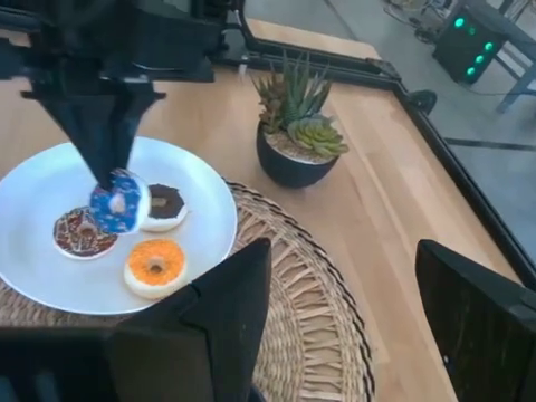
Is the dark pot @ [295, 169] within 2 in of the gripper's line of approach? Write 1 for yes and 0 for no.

0

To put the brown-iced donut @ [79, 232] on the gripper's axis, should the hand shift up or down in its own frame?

Down

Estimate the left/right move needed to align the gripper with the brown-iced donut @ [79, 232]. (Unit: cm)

Left 20.2 cm

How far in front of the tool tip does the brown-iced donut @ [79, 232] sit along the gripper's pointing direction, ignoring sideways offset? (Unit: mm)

About 169 mm

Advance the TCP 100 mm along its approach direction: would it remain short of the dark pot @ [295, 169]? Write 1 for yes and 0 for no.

1

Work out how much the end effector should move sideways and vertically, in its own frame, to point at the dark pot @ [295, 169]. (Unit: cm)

Left 3.3 cm / down 5.6 cm

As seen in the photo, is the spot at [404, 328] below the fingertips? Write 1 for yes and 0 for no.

1

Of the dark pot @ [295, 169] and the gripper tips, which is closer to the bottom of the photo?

The gripper tips

